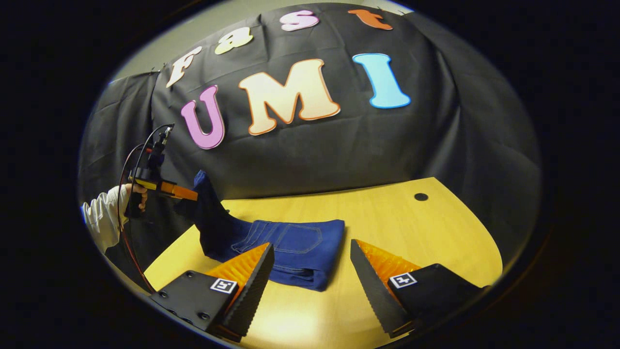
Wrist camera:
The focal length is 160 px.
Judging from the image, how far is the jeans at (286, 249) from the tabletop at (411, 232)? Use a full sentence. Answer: The distance separating the jeans at (286, 249) and the tabletop at (411, 232) is roughly 0.321m.
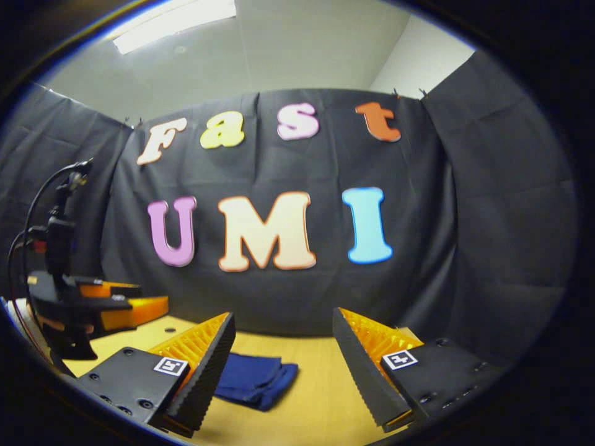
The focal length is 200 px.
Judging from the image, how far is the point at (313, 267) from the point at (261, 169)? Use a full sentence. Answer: The distance separating the point at (313, 267) and the point at (261, 169) is roughly 0.481m.
